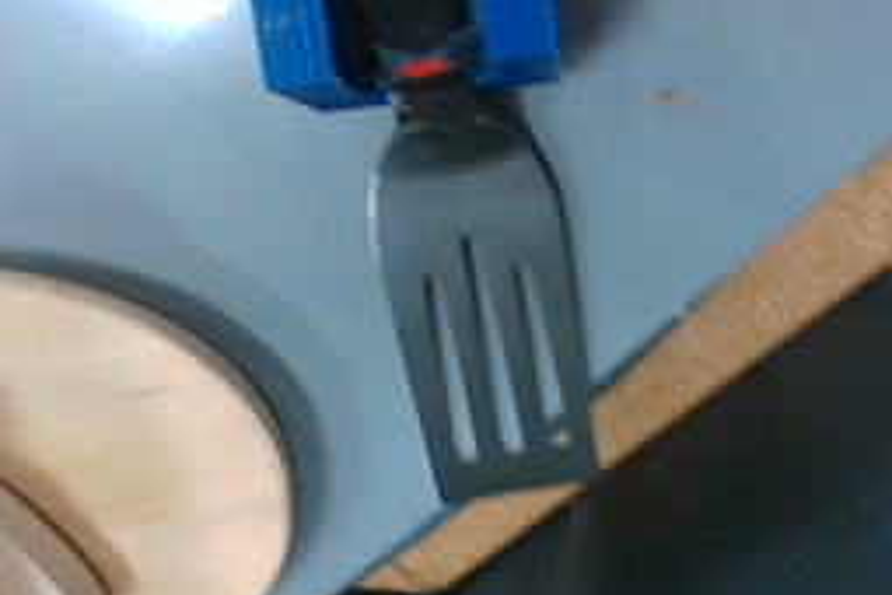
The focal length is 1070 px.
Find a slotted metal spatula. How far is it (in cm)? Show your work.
Pixel: (473, 246)
Opposite edges: (377, 238), (560, 205)
Size in pixels = sqrt((560 - 377)**2 + (238 - 205)**2) = 186 px
Physical size ~ 4.1 cm
Distance from the camera = focal length * physical size / size in pixels = 1070 * 4.1 / 186 = 23.6 cm
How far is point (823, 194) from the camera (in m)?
0.24
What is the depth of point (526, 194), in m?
0.23
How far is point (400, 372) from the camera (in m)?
0.26
